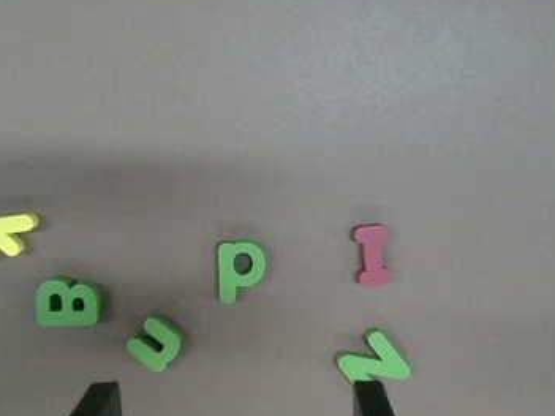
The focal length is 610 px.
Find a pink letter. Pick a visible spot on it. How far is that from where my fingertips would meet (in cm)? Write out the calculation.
Where the fingertips would meet: pixel (236, 407), depth: about 16.4 cm
Pink letter: pixel (370, 236), depth: about 31.7 cm
Forward = object depth - fingertip depth = 31.7 - 16.4 = 15.3 cm
Right of the fingertips: about 5.9 cm
Down from the fingertips: about -3.3 cm
Total distance = sqrt(forward^2 + right^2 + down^2) = sqrt(15.3^2 + 5.9^2 + (-3.3)^2) = 16.7 cm
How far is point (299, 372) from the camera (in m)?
0.332
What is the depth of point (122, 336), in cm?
32.7
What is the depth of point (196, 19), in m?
0.308
